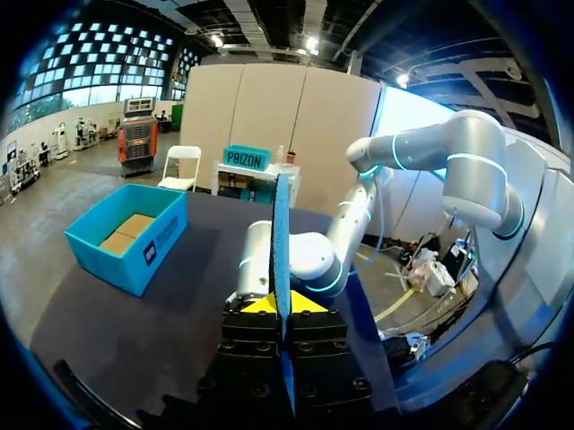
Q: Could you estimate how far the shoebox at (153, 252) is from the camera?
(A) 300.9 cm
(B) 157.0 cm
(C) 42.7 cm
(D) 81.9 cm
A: C
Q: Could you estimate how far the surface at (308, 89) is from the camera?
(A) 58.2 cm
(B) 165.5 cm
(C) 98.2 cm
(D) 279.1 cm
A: B
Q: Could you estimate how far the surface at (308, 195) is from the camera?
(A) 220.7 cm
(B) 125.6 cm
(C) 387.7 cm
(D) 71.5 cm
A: A
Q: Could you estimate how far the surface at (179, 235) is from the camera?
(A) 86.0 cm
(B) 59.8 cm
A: B
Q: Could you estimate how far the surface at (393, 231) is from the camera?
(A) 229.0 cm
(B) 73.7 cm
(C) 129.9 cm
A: A
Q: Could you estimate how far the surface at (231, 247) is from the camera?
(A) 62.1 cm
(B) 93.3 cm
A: A
